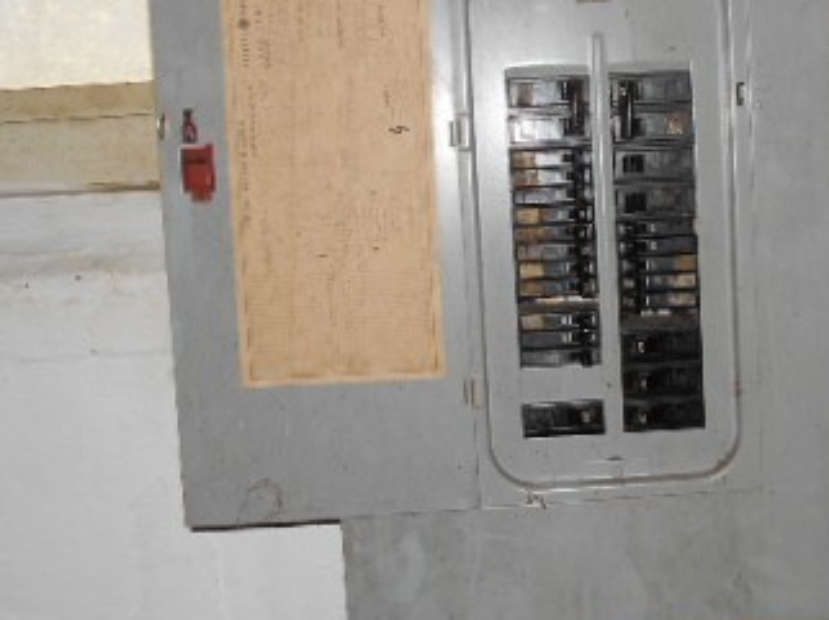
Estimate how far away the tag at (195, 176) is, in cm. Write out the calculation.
Edges: (196, 144), (200, 202)
Physical size ≈ 4.0 cm
Size in pixels = sqrt((200 - 196)^2 + (202 - 144)^2) = 58 px
Focal length ≈ 1240 px
Depth = focal length * physical size / size in pixels = 1240 * 4.0 / 58 = 85.5 cm
